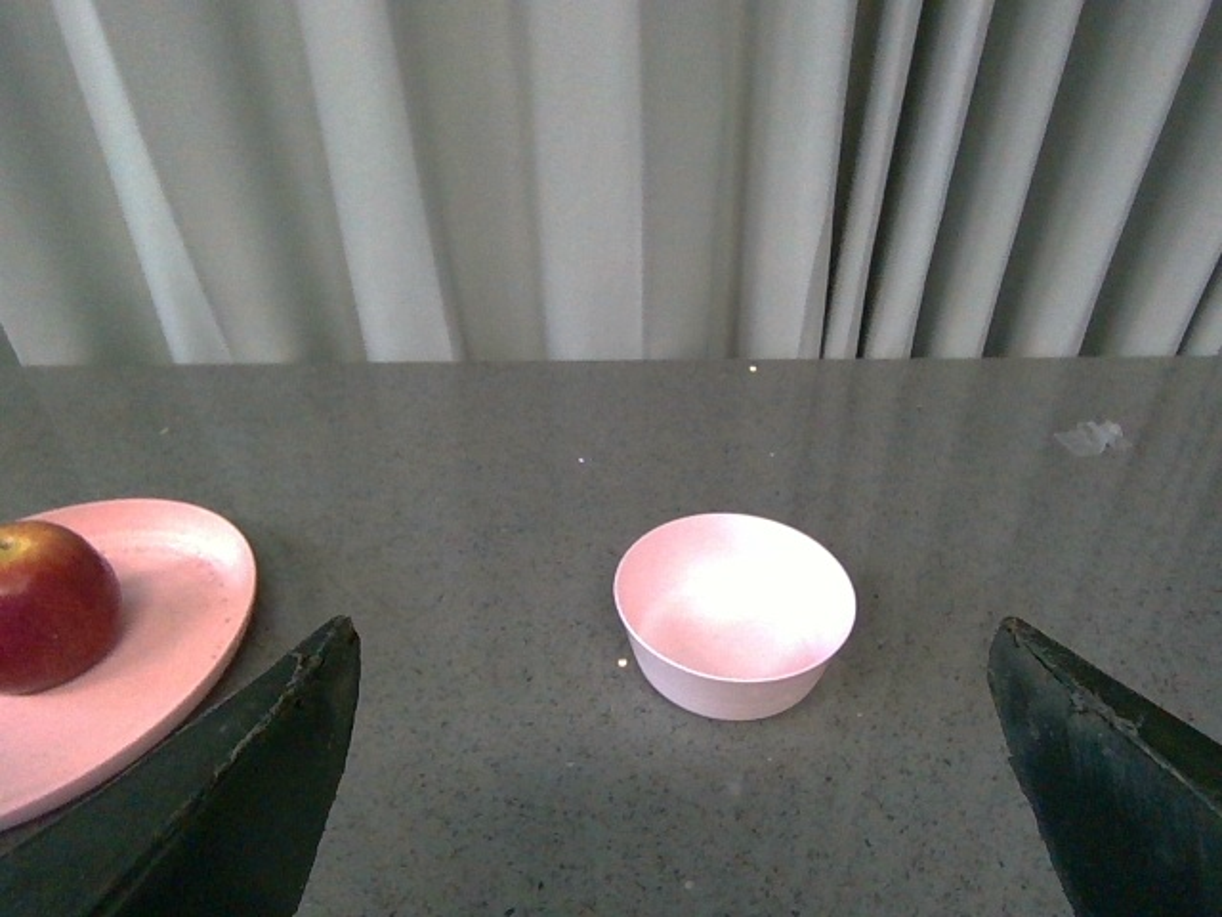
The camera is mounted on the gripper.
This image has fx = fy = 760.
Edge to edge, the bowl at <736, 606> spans 4.7 in.
